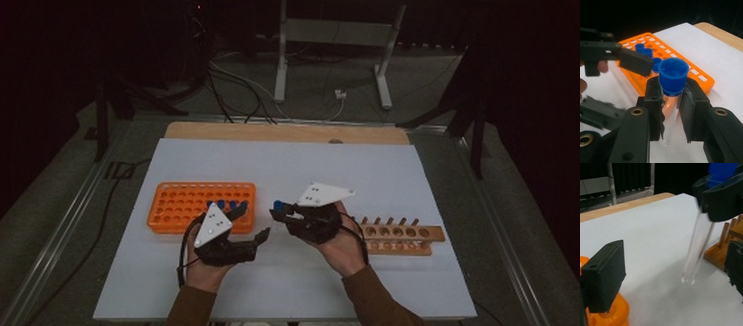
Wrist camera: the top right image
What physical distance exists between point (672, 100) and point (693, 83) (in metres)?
0.02

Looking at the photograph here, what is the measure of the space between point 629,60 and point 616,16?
97.9 cm

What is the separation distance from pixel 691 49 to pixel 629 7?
808mm

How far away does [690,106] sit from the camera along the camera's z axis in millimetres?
76

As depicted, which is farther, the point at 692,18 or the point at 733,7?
the point at 692,18

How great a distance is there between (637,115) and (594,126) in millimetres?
75

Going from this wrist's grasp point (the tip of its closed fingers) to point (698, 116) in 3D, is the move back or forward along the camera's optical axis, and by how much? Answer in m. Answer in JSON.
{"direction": "back", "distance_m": 0.039}

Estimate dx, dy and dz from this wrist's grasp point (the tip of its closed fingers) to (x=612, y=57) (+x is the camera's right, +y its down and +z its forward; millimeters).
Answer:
(-61, -34, 55)

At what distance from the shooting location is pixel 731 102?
0.989 feet

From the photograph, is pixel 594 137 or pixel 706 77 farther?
pixel 706 77

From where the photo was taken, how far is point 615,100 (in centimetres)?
30.8

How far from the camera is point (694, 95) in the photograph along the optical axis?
7.6cm

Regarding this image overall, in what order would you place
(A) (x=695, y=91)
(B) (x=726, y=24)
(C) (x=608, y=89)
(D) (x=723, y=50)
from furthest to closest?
(B) (x=726, y=24)
(D) (x=723, y=50)
(C) (x=608, y=89)
(A) (x=695, y=91)

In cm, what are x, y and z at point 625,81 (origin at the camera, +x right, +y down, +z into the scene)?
(-8.5, -0.1, 34.7)

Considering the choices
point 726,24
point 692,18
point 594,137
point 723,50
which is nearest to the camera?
point 594,137

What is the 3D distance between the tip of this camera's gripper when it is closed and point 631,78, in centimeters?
21.8

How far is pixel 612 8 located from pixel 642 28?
0.967ft

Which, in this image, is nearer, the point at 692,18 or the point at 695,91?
the point at 695,91

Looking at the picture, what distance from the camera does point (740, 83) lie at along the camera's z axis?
13.22 inches

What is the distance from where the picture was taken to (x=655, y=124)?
74 mm

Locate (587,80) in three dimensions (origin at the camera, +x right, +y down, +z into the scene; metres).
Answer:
(-0.179, -0.002, 0.350)

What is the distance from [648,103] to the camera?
70 mm

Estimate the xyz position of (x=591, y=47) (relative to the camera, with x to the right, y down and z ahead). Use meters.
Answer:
(-0.075, -0.036, 0.155)

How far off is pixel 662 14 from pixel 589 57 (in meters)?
1.24

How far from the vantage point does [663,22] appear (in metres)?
1.32

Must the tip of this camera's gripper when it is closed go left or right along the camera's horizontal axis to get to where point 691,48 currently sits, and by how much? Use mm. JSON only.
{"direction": "right", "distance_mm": 82}

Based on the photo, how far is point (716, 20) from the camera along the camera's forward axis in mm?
1461
